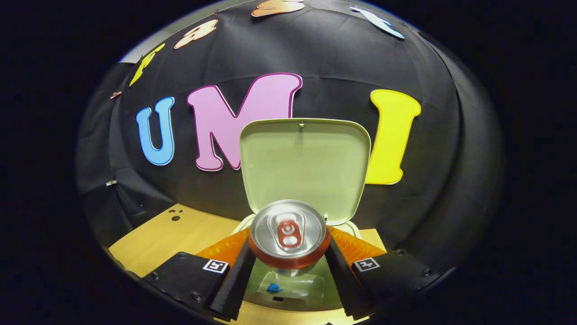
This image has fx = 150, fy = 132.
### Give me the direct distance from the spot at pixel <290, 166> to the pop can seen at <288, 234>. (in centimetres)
13.0 cm

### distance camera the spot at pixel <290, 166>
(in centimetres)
20.8 cm

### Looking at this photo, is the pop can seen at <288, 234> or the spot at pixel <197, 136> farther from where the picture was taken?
The spot at pixel <197, 136>

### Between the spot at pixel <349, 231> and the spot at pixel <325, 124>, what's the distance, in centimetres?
18.9 cm

